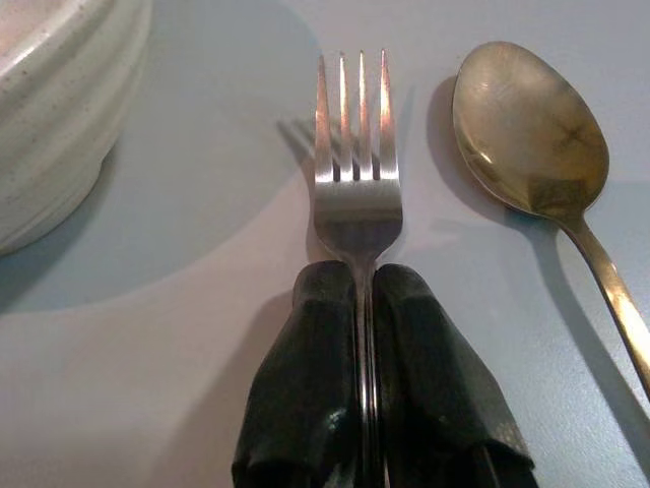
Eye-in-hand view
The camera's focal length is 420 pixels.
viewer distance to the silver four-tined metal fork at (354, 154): 12.2 cm
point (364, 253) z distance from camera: 10.8 cm
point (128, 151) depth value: 13.7 cm
